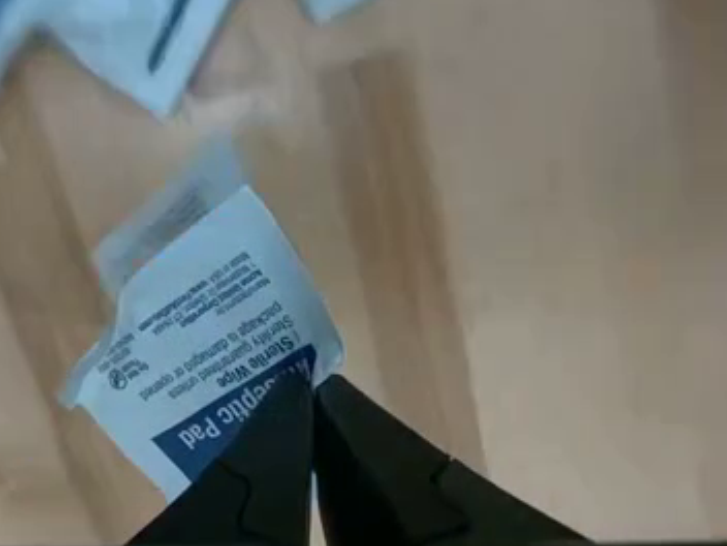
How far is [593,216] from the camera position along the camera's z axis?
0.469ft

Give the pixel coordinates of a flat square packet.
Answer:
[199, 350]

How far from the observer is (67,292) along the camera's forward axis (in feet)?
0.473

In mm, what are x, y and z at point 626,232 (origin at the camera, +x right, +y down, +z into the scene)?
(52, -8, 144)

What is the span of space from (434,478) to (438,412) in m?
0.084

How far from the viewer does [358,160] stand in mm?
138

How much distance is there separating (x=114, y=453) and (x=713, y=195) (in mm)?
141

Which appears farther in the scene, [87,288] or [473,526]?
[87,288]

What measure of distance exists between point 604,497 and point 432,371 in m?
0.050

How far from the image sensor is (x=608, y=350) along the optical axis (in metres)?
0.151

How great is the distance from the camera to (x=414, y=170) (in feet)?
0.456

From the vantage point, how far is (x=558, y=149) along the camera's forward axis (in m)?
0.139

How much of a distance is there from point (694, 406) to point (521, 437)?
36 millimetres

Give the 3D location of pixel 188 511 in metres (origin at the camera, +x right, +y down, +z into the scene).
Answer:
(-0.016, 0.023, 0.061)

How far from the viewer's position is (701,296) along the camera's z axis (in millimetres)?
148

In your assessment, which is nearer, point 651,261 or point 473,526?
point 473,526

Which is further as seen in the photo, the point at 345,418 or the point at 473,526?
the point at 345,418

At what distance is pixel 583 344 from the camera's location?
0.151 m
